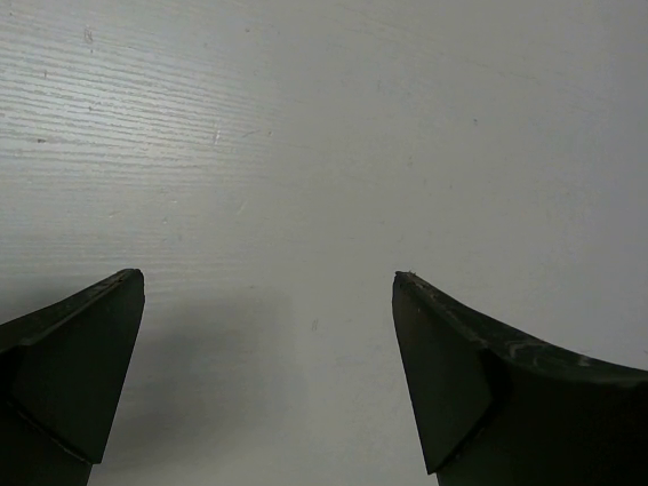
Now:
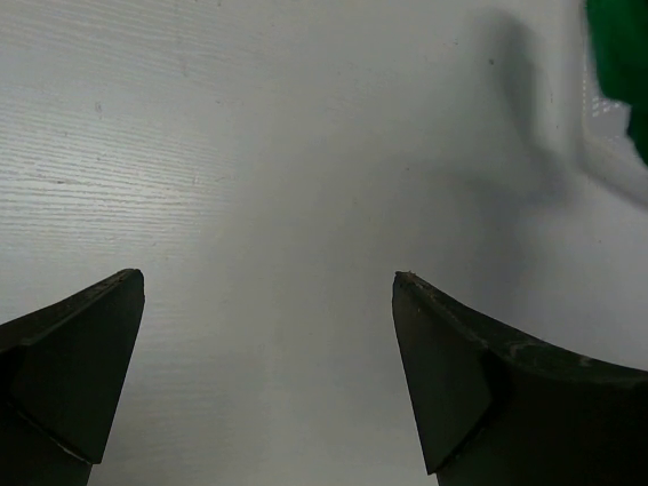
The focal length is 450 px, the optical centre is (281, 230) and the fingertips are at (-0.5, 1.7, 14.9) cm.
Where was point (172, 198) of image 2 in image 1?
[186, 160]
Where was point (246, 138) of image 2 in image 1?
[282, 80]
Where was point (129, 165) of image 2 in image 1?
[131, 116]
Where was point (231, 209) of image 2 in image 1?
[261, 173]
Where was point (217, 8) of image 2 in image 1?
out of view
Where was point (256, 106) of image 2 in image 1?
[296, 36]
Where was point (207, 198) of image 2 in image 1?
[231, 159]
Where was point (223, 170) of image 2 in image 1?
[253, 122]
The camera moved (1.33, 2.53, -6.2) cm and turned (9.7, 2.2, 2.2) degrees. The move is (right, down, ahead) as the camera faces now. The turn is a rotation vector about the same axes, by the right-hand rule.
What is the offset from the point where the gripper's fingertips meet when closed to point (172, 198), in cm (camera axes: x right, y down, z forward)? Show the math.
In image 1: (186, 160)
Lens distortion: small
With the camera's turn undone = (186, 160) rotated by (-9.7, -2.2, -2.2) degrees = (168, 240)
Parallax in y = 240 − 198 = 42 px
Pixels from centre = 240 − 230 = 10 px
Depth = (focal length × move down − pixels from centre × move ahead) / parallax = (450 × 2.53 − 10 × (-6.2)) / 42 = (1138.5 − (-62)) / 42 = 1200.5 / 42 = 28.6 cm
Right of the camera = (x − centre x) × depth / focal length = (172 − 281) × 28.6 / 450 = -6.9 cm
Down from the camera = (y − centre y) × depth / focal length = (198 − 230) × 28.6 / 450 = -2.0 cm
From the fingertips = (right, down, depth) − fingertips = (-6.9, -2.0, 28.6) − (-0.5, 1.7, 14.9) = (-6.4, -3.7, 13.7) cm
Between the fingers? no
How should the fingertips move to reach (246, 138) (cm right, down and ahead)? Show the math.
In image 1: (282, 80)
Lens distortion: small
With the camera's turn undone = (282, 80) rotated by (-9.7, -2.2, -2.2) degrees = (261, 161)
Parallax in y = 161 − 138 = 23 px
Pixels from centre = 161 − 230 = -69 px
Depth = (focal length × move down − pixels from centre × move ahead) / parallax = (450 × 2.53 − (-69) × (-6.2)) / 23 = (1138.5 − 427.8) / 23 = 710.7 / 23 = 30.9 cm
Right of the camera = (x − centre x) × depth / focal length = (246 − 281) × 30.9 / 450 = -2.4 cm
Down from the camera = (y − centre y) × depth / focal length = (138 − 230) × 30.9 / 450 = -6.3 cm
From the fingertips = (right, down, depth) − fingertips = (-2.4, -6.3, 30.9) − (-0.5, 1.7, 14.9) = (-1.9, -8.0, 16.0) cm
Between the fingers? no
